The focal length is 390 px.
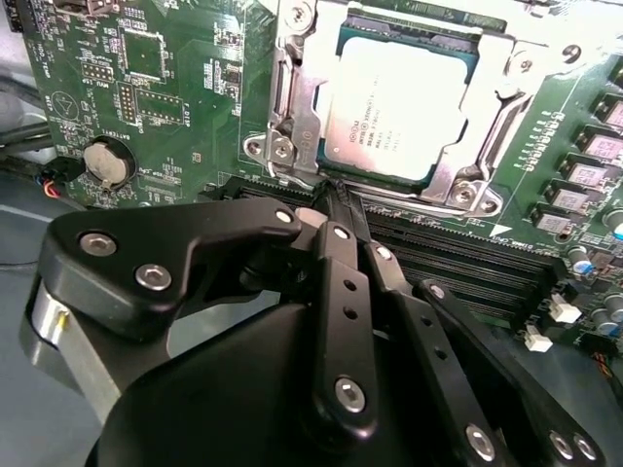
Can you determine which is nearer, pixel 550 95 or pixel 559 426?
pixel 559 426

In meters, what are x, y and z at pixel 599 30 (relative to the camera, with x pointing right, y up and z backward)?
(0.083, 0.058, -0.110)

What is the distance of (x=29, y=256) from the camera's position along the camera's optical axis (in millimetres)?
180

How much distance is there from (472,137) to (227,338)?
10.5 centimetres

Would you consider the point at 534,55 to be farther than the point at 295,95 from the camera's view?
No

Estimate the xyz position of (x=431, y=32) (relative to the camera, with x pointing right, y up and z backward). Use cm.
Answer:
(3.7, 6.0, -11.5)

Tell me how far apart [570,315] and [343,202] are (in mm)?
101

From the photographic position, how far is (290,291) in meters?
0.11

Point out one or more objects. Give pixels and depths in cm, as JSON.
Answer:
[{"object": "cpu", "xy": [401, 106], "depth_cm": 12.7}]

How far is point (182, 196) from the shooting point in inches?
7.09

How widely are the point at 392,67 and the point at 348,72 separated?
0.01m

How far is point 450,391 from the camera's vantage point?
7.5cm

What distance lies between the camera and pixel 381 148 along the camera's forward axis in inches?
5.40

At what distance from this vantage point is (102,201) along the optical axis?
194 millimetres

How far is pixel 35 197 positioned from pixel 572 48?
0.824 ft

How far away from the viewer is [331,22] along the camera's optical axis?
118mm

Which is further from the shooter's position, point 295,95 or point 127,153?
point 127,153

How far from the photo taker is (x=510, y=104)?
12.2cm
